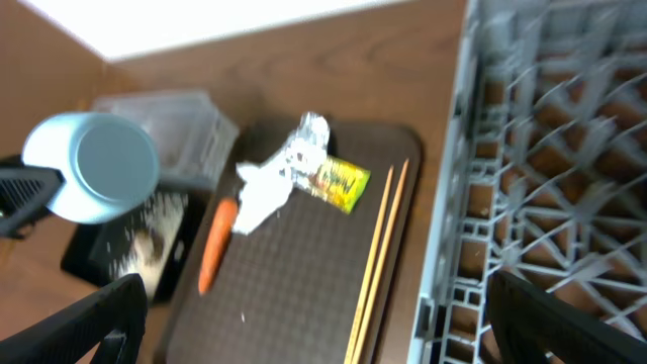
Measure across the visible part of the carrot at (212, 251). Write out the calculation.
True span ~ 13.9 cm
Edge pixels: (199, 292), (231, 198)
Span in the image = sqrt((231 - 199)**2 + (292 - 198)**2) = 99 px
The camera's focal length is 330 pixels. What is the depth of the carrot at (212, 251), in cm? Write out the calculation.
Distance = focal length * true span / span in the image = 330 * 13.9 / 99 = 46.3 cm
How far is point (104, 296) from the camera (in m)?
0.076
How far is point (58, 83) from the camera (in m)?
0.830
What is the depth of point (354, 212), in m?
0.412
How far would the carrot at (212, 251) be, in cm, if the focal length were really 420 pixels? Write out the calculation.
Distance = focal length * true span / span in the image = 420 * 13.9 / 99 = 59.0 cm
